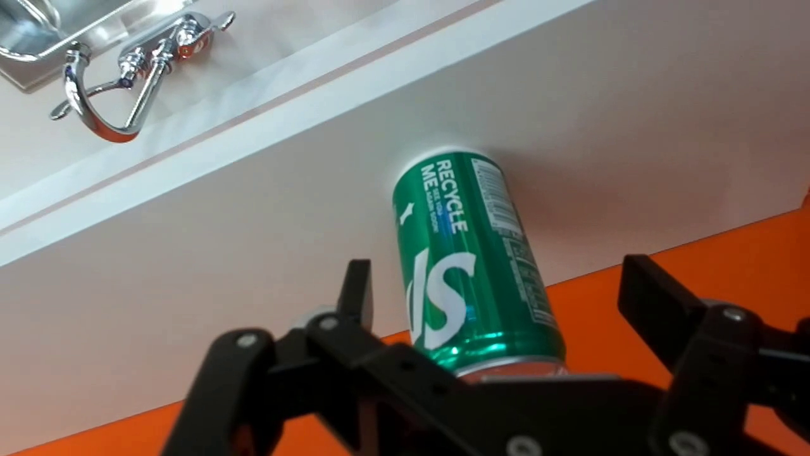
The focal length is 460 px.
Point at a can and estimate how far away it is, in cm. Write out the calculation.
Position in the image: (469, 253)
Endpoints: (402, 275), (534, 258)
Size in the image = √((534 - 402)² + (275 - 258)²) = 133 px
Real size ≈ 5.2 cm
Distance from the camera = focal length × real size / size in the image = 460 × 5.2 / 133 = 18.0 cm
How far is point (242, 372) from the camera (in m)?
0.095
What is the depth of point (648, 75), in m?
0.193
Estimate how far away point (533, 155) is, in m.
0.222
